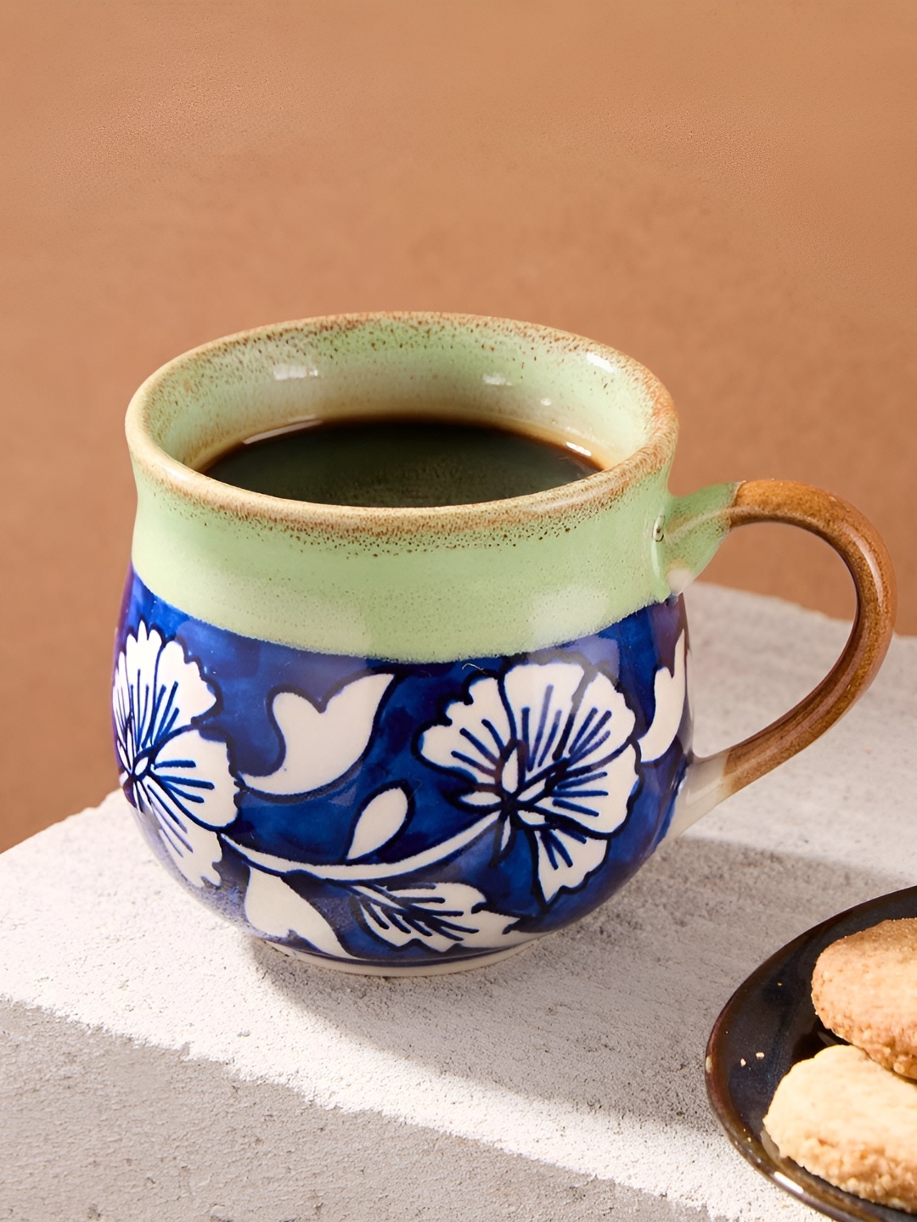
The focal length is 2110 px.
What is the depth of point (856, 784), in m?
0.405
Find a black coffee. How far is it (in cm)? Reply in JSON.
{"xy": [399, 464], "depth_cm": 35.3}
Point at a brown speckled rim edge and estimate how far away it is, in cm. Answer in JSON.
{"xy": [403, 517], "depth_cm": 28.7}
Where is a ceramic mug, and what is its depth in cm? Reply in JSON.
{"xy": [430, 650], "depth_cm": 29.8}
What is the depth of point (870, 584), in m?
0.322
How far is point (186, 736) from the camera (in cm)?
30.8
